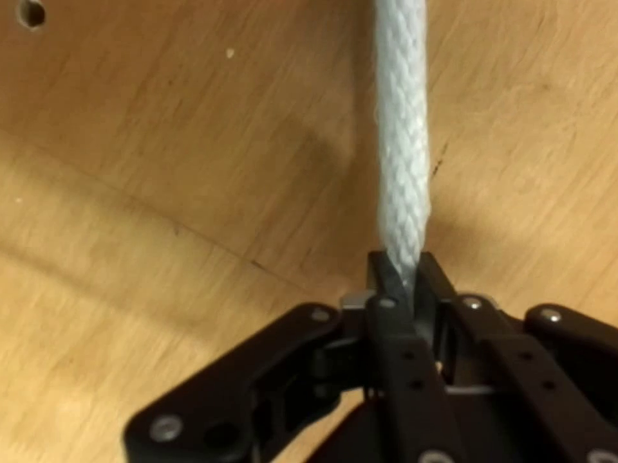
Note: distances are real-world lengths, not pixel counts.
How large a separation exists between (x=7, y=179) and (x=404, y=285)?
0.489ft

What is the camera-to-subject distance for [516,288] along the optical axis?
7.79 inches

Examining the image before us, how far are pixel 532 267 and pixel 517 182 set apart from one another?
0.037m

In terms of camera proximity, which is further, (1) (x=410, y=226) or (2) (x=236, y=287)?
(2) (x=236, y=287)

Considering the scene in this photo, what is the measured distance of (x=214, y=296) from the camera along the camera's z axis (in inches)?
7.55

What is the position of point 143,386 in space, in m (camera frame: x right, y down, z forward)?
(-0.069, 0.065, 0.199)

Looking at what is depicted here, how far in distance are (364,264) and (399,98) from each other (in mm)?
73

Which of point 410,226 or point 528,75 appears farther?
point 528,75

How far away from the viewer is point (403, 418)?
7.7 centimetres

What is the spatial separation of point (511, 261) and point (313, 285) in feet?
0.272

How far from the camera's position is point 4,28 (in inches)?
6.50

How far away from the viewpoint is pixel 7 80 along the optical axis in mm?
169

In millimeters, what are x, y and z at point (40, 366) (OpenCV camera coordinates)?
(-109, 55, 194)

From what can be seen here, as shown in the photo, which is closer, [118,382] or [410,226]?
[410,226]

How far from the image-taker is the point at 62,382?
0.645 feet

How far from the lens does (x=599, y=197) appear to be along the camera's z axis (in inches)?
7.50

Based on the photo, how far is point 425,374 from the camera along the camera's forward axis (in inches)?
3.57
